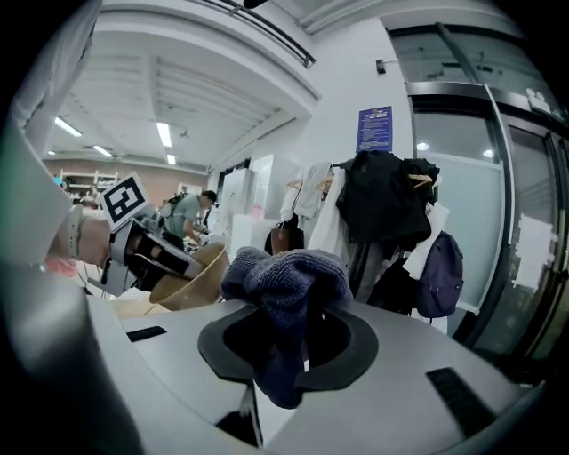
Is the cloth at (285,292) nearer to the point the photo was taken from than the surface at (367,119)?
Yes

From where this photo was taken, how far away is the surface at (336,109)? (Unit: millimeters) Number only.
1103

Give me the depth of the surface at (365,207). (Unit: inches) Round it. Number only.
22

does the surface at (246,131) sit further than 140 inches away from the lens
No

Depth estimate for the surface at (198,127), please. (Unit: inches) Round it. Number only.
81

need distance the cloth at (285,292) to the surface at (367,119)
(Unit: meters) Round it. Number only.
1.42

